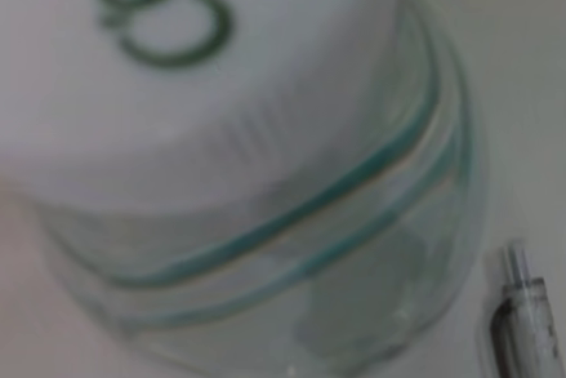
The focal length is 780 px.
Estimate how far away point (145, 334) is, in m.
0.205
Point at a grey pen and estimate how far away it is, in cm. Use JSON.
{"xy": [525, 339], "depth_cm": 20.4}
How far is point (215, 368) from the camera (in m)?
0.204
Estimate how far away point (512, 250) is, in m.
0.212
